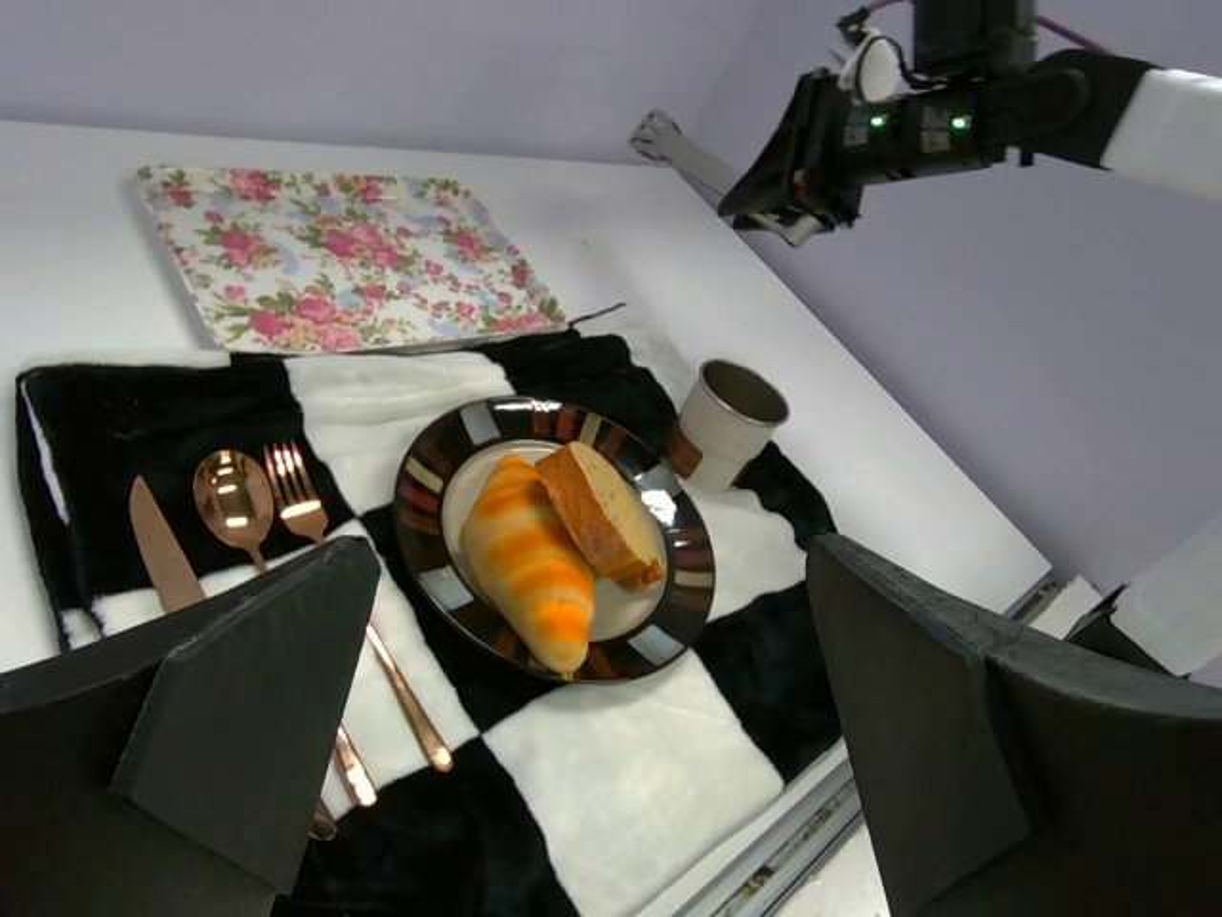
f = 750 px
From the dark-rimmed plate seen at column 642, row 631, which vertical direction in the image leads to the small cup? Say up or down.
=> up
Is the 5.1 inches opening of the gripper too small for the small cup?
=> no
